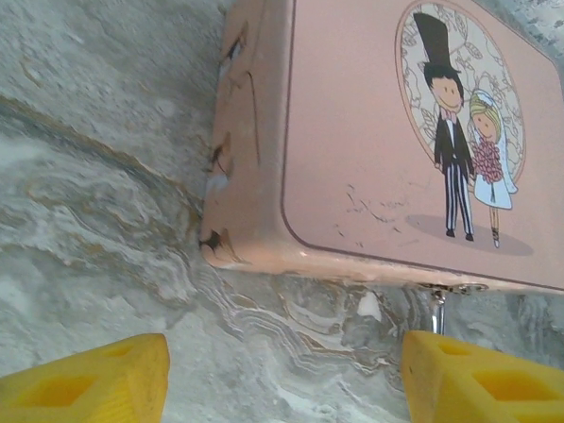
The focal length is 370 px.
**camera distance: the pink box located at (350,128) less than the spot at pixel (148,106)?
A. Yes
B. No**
A

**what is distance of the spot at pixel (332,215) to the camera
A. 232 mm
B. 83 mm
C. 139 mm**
C

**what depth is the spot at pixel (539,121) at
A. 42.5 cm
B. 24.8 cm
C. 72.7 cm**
B

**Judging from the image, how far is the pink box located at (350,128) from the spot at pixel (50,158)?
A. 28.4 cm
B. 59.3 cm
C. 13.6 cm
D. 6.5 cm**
C

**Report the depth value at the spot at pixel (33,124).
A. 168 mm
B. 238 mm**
A

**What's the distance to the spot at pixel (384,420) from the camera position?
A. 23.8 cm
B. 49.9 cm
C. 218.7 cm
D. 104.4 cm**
A

